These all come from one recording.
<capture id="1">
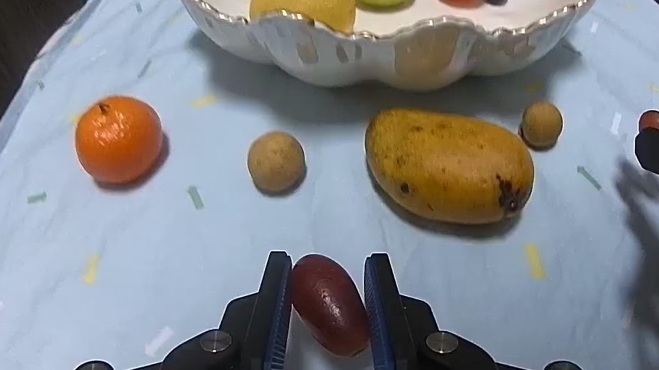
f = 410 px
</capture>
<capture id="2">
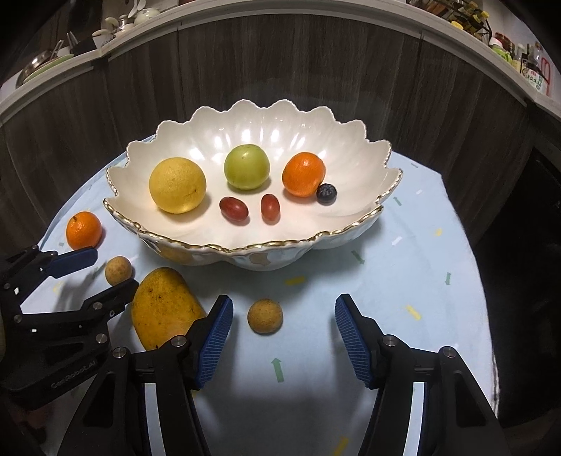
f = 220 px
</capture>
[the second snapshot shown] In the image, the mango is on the left.
